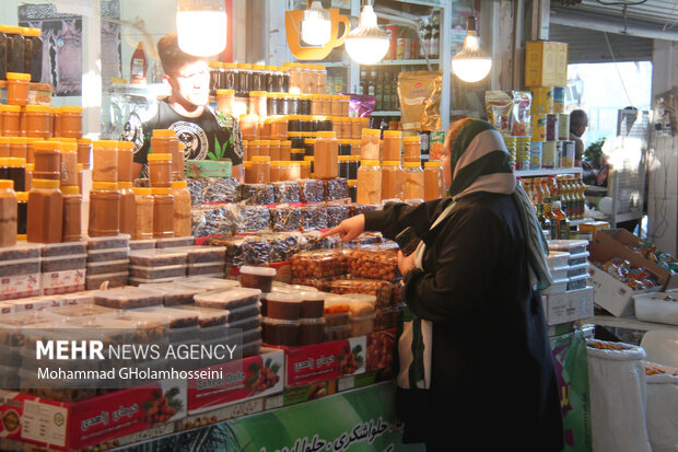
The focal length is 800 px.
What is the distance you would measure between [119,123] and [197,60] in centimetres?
111

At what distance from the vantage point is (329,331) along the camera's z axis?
2.78m

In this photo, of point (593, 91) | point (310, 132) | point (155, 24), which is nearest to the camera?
point (310, 132)

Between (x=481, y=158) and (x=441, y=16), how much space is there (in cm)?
595

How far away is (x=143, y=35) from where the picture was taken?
229 inches

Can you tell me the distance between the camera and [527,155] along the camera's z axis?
812 cm

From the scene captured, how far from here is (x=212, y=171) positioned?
11.3 ft

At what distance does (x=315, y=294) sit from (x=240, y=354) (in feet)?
1.33

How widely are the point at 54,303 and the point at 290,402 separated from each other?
813mm

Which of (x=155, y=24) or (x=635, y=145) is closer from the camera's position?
(x=155, y=24)

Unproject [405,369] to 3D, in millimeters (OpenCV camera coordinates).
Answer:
(247, 535, 2994)

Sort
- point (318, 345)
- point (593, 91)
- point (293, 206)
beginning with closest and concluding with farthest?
point (318, 345) < point (293, 206) < point (593, 91)

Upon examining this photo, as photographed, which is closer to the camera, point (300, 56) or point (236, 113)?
point (236, 113)

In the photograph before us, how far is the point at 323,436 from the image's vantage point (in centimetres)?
274

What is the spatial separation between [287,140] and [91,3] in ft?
4.66

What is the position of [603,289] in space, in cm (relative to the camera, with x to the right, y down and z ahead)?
(211, 51, 642)

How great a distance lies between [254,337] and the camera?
2.56 m

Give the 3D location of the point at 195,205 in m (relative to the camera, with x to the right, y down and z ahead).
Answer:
(-0.59, -0.09, 3.29)

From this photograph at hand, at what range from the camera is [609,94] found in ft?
65.6

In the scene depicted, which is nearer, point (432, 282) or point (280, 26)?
point (432, 282)

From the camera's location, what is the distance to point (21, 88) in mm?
3297

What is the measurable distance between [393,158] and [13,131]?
6.03ft

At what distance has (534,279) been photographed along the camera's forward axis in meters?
2.89
